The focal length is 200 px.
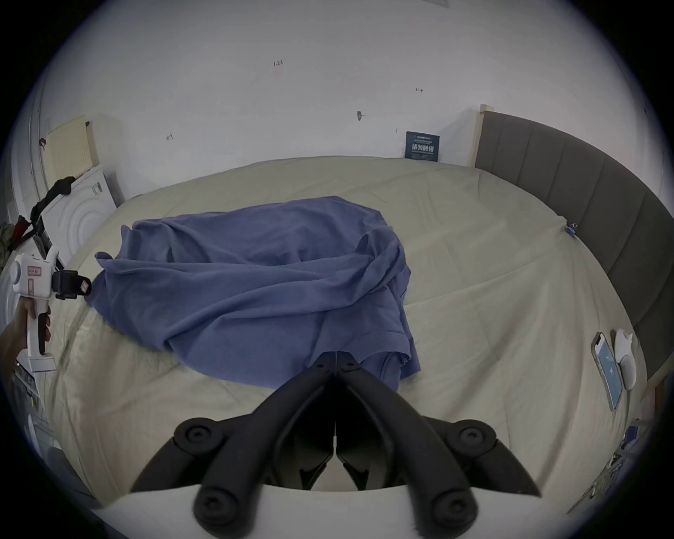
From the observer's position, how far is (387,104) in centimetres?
65.8

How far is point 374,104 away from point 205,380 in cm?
101.6

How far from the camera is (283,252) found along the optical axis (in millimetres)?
238

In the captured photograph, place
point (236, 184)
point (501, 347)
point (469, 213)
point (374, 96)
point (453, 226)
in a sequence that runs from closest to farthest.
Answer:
point (501, 347), point (453, 226), point (469, 213), point (236, 184), point (374, 96)

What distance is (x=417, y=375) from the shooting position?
0.150 metres

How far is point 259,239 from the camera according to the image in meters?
0.257

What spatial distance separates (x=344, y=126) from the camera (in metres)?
0.731

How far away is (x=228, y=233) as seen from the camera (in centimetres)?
27.1

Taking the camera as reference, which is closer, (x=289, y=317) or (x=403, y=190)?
(x=289, y=317)

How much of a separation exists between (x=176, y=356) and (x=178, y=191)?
30.20 inches

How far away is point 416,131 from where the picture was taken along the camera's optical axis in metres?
0.736

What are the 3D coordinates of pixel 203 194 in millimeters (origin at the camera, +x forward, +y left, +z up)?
(502, 417, 234)

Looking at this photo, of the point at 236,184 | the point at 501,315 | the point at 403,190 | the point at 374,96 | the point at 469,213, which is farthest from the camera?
the point at 374,96

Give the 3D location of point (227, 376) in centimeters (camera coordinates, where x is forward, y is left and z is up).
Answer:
(14.3, 9.7, -9.4)

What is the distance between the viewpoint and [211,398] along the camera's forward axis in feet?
0.433

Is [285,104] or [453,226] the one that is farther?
[285,104]

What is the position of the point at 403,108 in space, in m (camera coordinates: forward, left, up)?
(0.666, -0.296, 0.720)

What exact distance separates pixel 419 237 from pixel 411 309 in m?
0.135

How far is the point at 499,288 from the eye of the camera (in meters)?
0.206

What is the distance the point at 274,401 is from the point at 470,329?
0.655 ft

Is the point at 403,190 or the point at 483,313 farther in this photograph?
the point at 403,190

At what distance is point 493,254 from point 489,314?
12.4 centimetres

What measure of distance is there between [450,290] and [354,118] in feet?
2.792
